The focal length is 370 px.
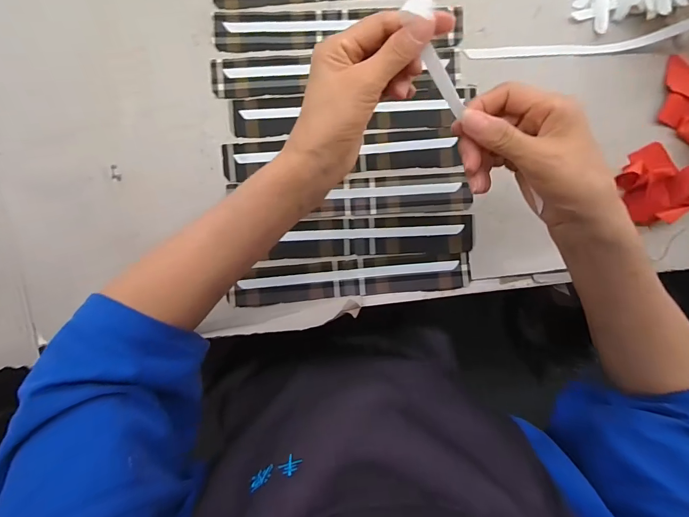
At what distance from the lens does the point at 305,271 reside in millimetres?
404

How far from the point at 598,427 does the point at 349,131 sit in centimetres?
32.1

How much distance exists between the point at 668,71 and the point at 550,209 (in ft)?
0.909

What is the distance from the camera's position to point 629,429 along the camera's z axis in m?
0.308

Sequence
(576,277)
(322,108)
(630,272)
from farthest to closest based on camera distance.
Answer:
(576,277), (630,272), (322,108)

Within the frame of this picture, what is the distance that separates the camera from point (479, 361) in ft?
3.220

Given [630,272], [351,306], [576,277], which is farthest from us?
[351,306]

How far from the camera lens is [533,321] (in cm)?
93.5

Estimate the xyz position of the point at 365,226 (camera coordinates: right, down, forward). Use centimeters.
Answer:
(2.2, -3.4, 40.0)

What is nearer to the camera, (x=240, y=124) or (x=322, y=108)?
(x=322, y=108)

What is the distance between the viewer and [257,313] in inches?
15.79

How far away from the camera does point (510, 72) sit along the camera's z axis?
15.38 inches

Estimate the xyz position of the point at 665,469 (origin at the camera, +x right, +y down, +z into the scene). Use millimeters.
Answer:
(241, 158, 280)

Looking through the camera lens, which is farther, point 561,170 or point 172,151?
point 172,151

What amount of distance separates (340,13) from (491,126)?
0.237 metres

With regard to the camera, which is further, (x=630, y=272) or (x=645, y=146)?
(x=645, y=146)

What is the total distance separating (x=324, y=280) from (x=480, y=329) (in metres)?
0.723

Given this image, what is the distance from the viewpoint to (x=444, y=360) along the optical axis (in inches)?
21.22

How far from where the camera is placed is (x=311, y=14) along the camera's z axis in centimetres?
39.2

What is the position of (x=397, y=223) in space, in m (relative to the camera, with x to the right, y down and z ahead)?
(0.057, -0.038, 0.403)

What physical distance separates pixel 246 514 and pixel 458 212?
32.7 centimetres

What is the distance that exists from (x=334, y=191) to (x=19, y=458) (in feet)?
1.042

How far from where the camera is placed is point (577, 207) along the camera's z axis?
0.850 feet
